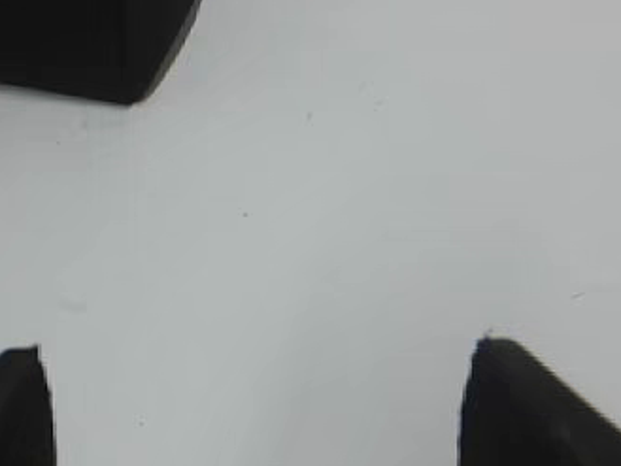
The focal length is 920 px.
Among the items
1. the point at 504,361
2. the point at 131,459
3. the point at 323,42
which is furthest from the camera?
the point at 323,42

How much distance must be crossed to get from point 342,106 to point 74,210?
0.132m

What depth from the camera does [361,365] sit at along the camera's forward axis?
365mm

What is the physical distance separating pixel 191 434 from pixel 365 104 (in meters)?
0.176

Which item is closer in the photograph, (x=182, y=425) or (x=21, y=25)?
(x=182, y=425)

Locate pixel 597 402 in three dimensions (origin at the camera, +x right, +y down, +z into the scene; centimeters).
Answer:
(11.0, 6.5, 36.2)

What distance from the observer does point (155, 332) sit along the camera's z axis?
36.9cm

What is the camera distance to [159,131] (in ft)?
1.386

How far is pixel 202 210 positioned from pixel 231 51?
0.093 m

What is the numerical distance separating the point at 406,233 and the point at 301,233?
0.045 m

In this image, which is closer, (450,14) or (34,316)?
(34,316)

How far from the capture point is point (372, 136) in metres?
0.424

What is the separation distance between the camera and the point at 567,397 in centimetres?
10.4

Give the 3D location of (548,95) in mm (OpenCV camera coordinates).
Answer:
(111, -65, 441)

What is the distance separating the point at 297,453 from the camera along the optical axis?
345 millimetres

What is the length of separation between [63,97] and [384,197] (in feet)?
0.517

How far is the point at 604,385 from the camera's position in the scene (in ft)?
1.197

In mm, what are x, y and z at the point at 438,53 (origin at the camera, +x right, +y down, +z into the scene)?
(62, -87, 452)

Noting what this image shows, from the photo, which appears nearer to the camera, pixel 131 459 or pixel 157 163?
pixel 131 459

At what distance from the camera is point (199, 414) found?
1.155 ft

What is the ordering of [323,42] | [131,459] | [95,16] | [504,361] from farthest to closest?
[323,42]
[95,16]
[131,459]
[504,361]

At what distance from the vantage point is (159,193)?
0.404 meters

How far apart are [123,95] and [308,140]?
0.290 ft
